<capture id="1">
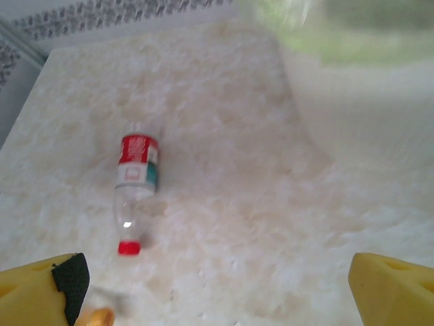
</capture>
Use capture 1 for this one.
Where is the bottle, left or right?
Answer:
left
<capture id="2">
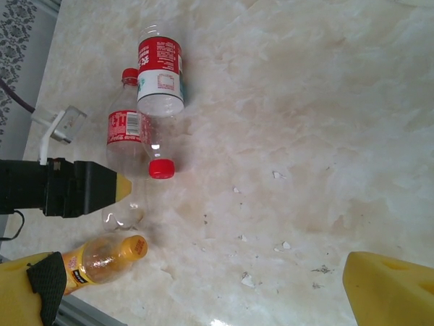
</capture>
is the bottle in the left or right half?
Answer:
left
